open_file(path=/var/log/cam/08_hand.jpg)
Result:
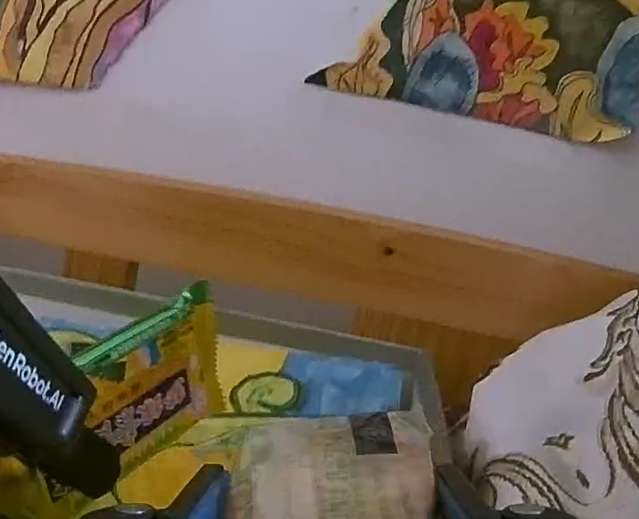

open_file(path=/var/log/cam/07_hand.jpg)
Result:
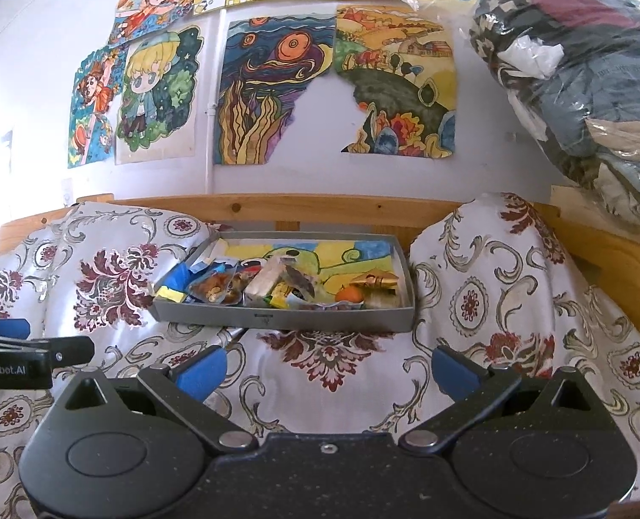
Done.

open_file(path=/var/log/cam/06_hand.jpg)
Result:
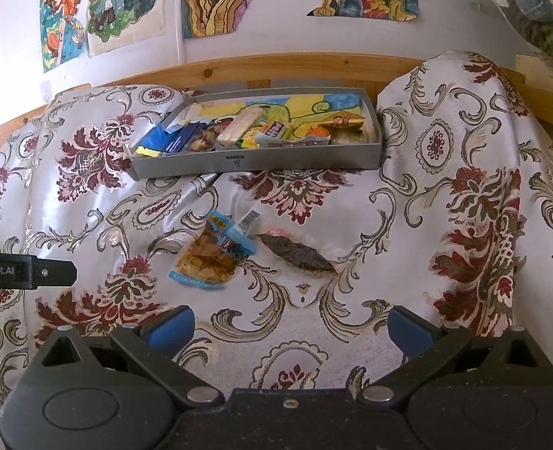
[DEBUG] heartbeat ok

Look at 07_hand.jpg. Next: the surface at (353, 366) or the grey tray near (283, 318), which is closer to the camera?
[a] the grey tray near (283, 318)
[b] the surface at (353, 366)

b

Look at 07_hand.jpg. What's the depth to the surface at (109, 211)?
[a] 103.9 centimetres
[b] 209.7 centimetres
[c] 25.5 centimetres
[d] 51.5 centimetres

d

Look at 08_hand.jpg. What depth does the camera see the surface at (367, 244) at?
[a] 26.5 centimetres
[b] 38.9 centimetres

b

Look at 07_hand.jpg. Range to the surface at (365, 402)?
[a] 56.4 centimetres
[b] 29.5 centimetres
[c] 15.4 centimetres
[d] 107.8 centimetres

b

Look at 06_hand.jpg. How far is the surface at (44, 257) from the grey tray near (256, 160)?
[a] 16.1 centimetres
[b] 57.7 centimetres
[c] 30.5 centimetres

c

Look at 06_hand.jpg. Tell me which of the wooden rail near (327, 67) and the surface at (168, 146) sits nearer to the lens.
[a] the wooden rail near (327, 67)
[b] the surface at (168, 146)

b

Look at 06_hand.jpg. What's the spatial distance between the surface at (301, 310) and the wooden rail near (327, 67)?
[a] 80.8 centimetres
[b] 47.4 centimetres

b

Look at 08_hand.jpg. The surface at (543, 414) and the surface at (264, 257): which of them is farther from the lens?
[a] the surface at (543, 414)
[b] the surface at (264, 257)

b

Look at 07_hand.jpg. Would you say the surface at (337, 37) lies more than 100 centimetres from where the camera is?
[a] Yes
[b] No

b

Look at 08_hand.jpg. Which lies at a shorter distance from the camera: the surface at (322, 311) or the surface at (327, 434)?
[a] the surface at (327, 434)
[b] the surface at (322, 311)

a

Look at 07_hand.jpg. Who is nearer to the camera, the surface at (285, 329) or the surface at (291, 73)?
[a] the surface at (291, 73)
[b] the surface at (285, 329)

b

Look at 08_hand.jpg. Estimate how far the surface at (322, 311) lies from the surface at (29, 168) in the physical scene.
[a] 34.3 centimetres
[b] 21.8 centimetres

b

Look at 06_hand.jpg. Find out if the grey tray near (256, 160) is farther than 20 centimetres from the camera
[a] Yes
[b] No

a

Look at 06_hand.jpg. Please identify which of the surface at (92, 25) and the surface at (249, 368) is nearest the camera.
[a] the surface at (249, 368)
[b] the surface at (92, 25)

a

